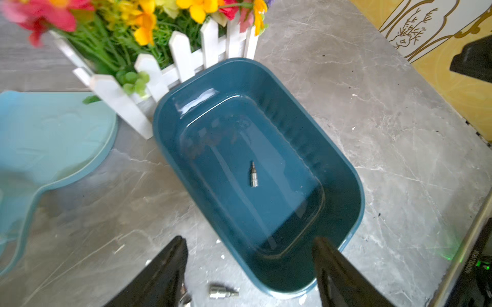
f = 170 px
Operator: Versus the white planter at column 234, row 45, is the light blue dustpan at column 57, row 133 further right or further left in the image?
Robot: left
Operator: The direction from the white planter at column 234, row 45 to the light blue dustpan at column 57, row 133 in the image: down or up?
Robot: down
